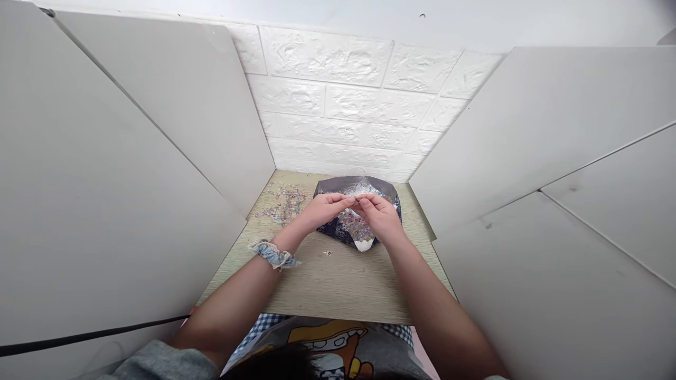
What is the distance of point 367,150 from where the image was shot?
0.416 m

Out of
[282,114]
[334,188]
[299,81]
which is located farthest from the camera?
[334,188]

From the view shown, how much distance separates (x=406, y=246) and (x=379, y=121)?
315 millimetres

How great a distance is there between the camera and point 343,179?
42.5 cm

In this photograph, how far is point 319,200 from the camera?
27.4 cm

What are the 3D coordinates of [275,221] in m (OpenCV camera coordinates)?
(-0.129, 0.086, 0.361)

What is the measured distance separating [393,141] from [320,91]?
0.202 metres

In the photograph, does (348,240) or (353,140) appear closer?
(348,240)

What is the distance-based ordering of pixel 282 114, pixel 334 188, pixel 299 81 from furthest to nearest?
pixel 334 188 > pixel 282 114 > pixel 299 81

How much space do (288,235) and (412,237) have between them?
273 millimetres

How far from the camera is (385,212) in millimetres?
274

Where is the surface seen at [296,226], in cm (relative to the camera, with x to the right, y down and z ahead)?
(-5.8, 7.0, 24.8)

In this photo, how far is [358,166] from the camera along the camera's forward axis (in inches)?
18.21

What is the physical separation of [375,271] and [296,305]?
0.479ft

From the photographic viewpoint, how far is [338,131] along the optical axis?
0.375 metres

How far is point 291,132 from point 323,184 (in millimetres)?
178

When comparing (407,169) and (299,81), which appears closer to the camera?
(299,81)

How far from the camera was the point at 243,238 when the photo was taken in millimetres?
328

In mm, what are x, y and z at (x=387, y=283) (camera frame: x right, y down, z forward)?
(89, 211, 289)

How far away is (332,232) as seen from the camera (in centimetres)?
33.8

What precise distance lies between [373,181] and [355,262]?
0.828 ft

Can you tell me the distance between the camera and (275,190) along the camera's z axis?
0.431m
